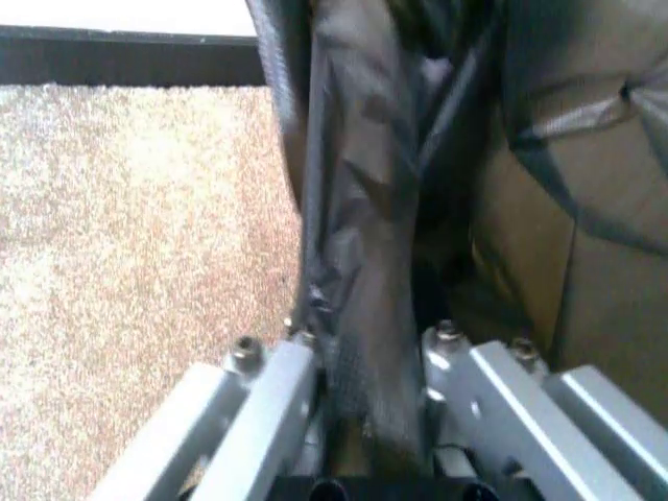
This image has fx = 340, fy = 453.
Can you tell how far the point at <25, 51> is from the camera in centimeters?
Roughly 32.4cm.
Can you tell how far the point at <260, 331> is from the camera in centimeters?
Roughly 33.9cm.
Can you tell how far the point at <248, 103> is from the camera in centimeters?
Roughly 41.9cm.
Can you tell how far the point at <181, 171> is from the camera in centimeters?
Roughly 36.8cm.
Can you tell how far the point at <258, 197> is from the camera in centimeters?
Roughly 38.5cm.
